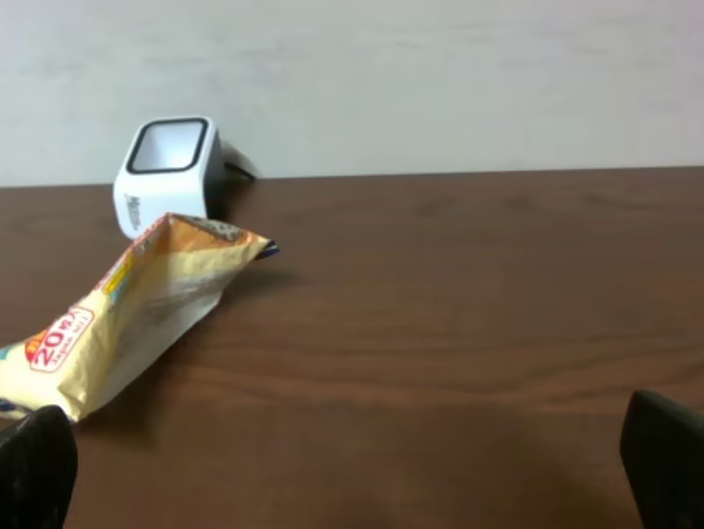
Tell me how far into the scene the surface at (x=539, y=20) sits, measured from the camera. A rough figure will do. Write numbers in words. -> Fifty-two centimetres
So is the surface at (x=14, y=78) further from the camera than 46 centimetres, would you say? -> Yes
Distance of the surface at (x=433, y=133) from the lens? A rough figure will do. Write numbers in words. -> Fifty-nine centimetres
